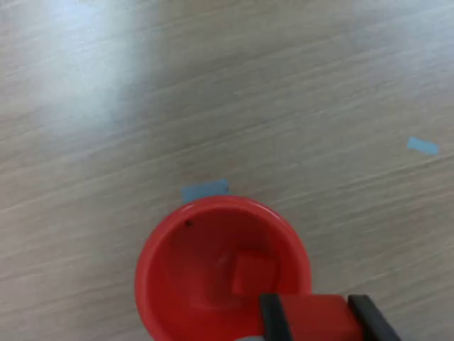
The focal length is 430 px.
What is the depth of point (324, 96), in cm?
30.8
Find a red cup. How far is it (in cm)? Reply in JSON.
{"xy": [224, 250], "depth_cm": 30.2}
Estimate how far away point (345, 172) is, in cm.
31.2
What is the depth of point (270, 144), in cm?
30.7
